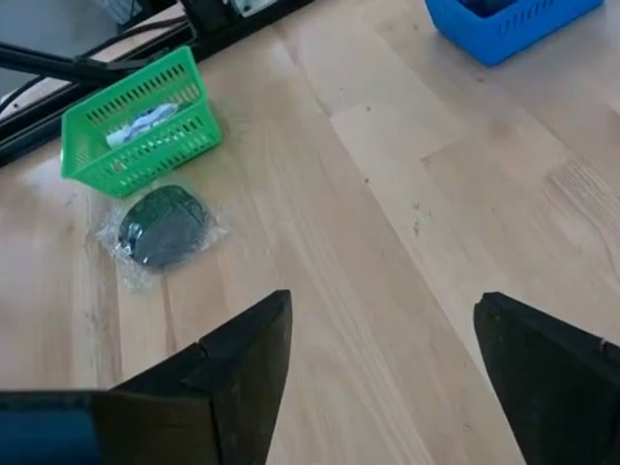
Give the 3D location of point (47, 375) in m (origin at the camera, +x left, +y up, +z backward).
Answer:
(0.213, -0.116, -0.354)

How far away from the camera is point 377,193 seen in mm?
333

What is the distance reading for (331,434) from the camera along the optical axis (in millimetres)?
250

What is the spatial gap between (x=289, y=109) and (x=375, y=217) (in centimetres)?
17.1

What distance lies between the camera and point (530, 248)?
0.266 m

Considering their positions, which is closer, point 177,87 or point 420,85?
point 420,85

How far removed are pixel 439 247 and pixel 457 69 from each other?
188mm

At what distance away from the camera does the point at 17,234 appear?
0.474 meters

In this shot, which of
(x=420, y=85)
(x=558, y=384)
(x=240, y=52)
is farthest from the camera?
(x=240, y=52)

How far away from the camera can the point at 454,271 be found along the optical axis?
27.6cm

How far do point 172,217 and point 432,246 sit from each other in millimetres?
236

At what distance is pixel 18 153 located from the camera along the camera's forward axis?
561 millimetres

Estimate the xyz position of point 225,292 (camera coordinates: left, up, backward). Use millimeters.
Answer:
(66, -47, -334)

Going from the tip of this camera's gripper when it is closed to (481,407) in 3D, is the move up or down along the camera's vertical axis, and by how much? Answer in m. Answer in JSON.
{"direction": "down", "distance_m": 0.080}

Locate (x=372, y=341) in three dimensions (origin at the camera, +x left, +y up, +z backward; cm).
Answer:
(-4.1, -7.2, -27.1)

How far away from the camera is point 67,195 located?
0.482 metres

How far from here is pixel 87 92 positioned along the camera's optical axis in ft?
1.849

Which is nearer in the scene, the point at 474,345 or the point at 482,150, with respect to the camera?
the point at 474,345

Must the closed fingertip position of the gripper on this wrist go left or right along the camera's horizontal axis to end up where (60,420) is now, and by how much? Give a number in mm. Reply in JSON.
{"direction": "left", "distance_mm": 40}

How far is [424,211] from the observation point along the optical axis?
30.9 centimetres

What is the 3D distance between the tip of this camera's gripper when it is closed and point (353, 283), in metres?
0.192

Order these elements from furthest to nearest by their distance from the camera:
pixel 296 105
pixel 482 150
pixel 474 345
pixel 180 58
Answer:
pixel 180 58
pixel 296 105
pixel 482 150
pixel 474 345

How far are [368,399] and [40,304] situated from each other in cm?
32.2

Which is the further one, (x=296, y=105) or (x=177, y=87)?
(x=177, y=87)

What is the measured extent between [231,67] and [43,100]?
265 mm

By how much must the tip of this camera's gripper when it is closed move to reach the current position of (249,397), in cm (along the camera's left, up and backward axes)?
(3.0, -0.9, 3.4)

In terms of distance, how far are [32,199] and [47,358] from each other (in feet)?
0.725
